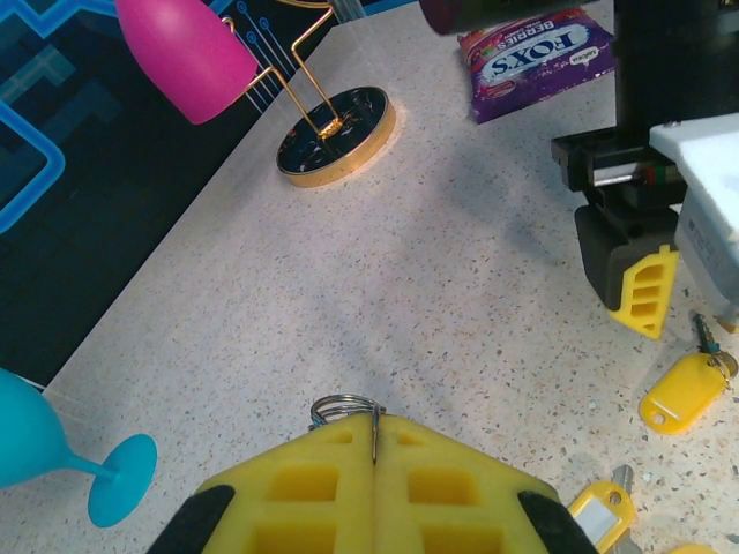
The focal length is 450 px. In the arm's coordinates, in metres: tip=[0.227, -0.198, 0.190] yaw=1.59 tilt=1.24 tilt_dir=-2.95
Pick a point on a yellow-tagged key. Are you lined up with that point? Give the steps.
Yellow-tagged key: at (696, 380)
Spot straight below the gripper: below the picture
Gap right in the picture: about 0.092 m
Gap up in the picture: about 0.076 m
Picture right, in the arm's axes = (cos(yaw), sin(yaw)) = (cos(1.59), sin(1.59)) = (-0.019, 1.000)
Picture up, in the arm's axes = (-sin(yaw), cos(yaw)) = (-1.000, -0.019)
Move = gap right * picture right + gap up * picture up = 0.092 * (-0.019, 1.000) + 0.076 * (-1.000, -0.019) = (-0.078, 0.091) m
Goal = tip + move = (0.227, -0.198) + (-0.078, 0.091) = (0.149, -0.107) m
Distance to move = sqrt((-0.078)^2 + 0.091^2) = 0.120 m
Lined up (within 0.02 m)? 0.120 >= 0.02, so no
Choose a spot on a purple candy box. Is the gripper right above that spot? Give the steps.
Purple candy box: at (524, 60)
Spot straight below the gripper: below the picture
Gap right in the picture: about 0.082 m
Gap up in the picture: about 0.396 m
Picture right, in the arm's axes = (cos(yaw), sin(yaw)) = (cos(1.59), sin(1.59)) = (-0.019, 1.000)
Picture up, in the arm's axes = (-sin(yaw), cos(yaw)) = (-1.000, -0.019)
Move = gap right * picture right + gap up * picture up = 0.082 * (-0.019, 1.000) + 0.396 * (-1.000, -0.019) = (-0.398, 0.074) m
Goal = tip + move = (0.227, -0.198) + (-0.398, 0.074) = (-0.171, -0.124) m
Distance to move = sqrt((-0.398)^2 + 0.074^2) = 0.405 m
Lined up (within 0.02 m)? 0.405 >= 0.02, so no
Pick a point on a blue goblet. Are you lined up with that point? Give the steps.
Blue goblet: at (35, 449)
Spot straight below the gripper: below the picture
Gap right in the picture: about -0.306 m
Gap up in the picture: about 0.075 m
Picture right, in the arm's axes = (cos(yaw), sin(yaw)) = (cos(1.59), sin(1.59)) = (-0.019, 1.000)
Picture up, in the arm's axes = (-sin(yaw), cos(yaw)) = (-1.000, -0.019)
Move = gap right * picture right + gap up * picture up = -0.306 * (-0.019, 1.000) + 0.075 * (-1.000, -0.019) = (-0.069, -0.307) m
Goal = tip + move = (0.227, -0.198) + (-0.069, -0.307) = (0.158, -0.505) m
Distance to move = sqrt((-0.069)^2 + (-0.307)^2) = 0.315 m
Lined up (within 0.02 m)? 0.315 >= 0.02, so no
